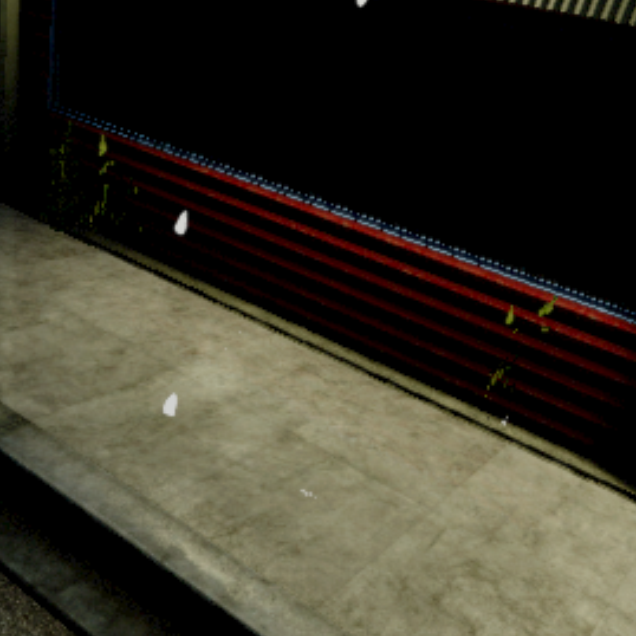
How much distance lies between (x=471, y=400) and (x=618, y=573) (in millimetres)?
2082

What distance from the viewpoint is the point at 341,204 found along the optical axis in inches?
258

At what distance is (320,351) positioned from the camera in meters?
6.52

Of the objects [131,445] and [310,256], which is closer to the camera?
[131,445]

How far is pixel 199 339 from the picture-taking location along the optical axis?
5821 mm

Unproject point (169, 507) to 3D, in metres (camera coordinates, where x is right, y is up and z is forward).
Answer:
(-0.77, -0.98, 3.76)

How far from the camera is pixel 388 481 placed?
4548 mm

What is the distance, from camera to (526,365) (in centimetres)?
586

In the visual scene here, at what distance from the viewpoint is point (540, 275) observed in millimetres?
5824

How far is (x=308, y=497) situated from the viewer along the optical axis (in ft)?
13.7

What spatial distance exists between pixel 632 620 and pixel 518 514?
2.90ft

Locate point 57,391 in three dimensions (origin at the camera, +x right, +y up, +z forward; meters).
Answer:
(-1.63, -0.46, 4.58)

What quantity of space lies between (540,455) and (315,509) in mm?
2267

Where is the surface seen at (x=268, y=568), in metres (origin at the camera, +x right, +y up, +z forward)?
(-0.24, -1.22, 3.50)

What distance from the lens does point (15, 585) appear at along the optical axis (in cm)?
330

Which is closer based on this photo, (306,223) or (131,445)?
(131,445)

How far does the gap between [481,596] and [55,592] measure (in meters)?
2.09

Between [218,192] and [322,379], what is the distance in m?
2.28

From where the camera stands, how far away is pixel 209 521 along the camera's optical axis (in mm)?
3734

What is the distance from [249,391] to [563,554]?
2221 millimetres
